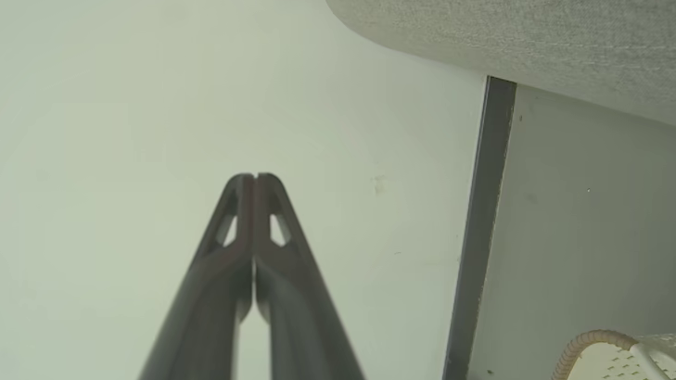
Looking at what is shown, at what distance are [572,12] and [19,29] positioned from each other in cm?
57.3

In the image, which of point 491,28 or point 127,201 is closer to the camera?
point 491,28

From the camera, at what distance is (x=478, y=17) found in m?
0.233

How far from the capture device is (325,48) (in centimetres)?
60.7

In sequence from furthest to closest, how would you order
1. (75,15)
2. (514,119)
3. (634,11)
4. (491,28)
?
(514,119) → (75,15) → (491,28) → (634,11)

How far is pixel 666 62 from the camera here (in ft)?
0.520

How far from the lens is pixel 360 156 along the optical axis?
692 millimetres

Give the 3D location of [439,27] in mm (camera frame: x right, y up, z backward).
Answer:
(59, 97, -275)

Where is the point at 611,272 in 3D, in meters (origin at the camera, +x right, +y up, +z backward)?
(0.333, -0.100, -0.602)

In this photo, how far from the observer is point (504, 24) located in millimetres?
217

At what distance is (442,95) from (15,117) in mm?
589

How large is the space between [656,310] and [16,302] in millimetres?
841

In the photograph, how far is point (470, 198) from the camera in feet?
2.566

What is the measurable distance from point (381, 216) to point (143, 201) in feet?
1.217

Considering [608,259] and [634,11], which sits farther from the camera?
[608,259]

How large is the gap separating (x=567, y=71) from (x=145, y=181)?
0.549 m

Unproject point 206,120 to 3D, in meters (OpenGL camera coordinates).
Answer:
(-0.180, 0.096, -0.602)

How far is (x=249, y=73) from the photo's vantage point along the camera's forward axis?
0.592m

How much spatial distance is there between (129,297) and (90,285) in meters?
0.061

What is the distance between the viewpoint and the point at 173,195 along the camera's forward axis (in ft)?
2.076

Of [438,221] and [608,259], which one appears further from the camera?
[438,221]

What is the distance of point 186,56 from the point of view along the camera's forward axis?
21.98 inches

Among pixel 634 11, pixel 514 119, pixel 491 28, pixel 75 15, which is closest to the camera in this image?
pixel 634 11
